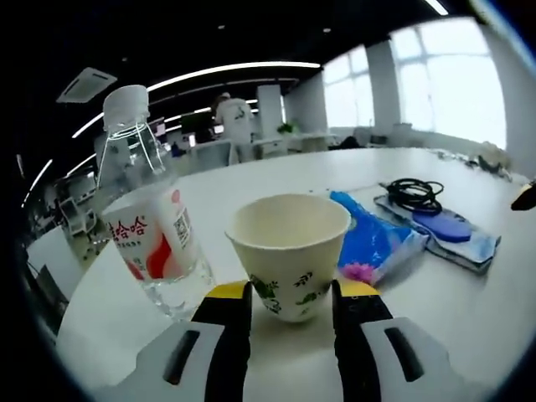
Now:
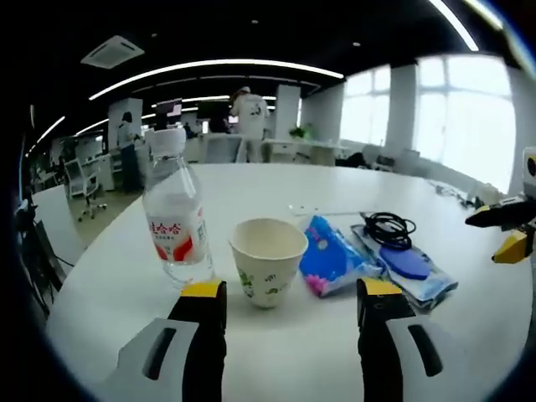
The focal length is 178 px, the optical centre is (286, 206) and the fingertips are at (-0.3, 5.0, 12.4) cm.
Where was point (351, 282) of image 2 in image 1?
[401, 262]
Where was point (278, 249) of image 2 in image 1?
[308, 232]
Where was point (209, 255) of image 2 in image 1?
[206, 263]
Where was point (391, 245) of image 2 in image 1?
[423, 211]
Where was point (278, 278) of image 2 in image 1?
[316, 276]
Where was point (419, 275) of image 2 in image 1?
[464, 236]
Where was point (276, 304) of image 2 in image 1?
[314, 315]
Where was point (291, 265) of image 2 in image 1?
[332, 251]
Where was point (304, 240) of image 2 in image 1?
[343, 211]
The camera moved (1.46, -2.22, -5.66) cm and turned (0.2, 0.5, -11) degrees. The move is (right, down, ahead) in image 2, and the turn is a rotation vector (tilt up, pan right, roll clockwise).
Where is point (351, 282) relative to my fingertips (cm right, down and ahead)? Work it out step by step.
Match in image 1: (401, 262)
Lens distortion: too large to triangulate
Depth by eye ≈ 19.0 cm
Right of the camera ≈ 7.8 cm
Down from the camera ≈ 9.2 cm
From the fingertips = (right, down, depth) - fingertips = (7.8, 9.2, 19.0) - (-0.3, 5.0, 12.4) = (8.1, 4.2, 6.6) cm
Would closing now pinch that exact spot? no
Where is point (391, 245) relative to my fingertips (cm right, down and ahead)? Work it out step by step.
Match in image 1: (423, 211)
Lens distortion: too large to triangulate
Depth by eye ≈ 26.8 cm
Right of the camera ≈ 18.4 cm
Down from the camera ≈ 6.9 cm
From the fingertips = (right, down, depth) - fingertips = (18.4, 6.9, 26.8) - (-0.3, 5.0, 12.4) = (18.7, 1.9, 14.4) cm
Would closing now pinch that exact spot? no
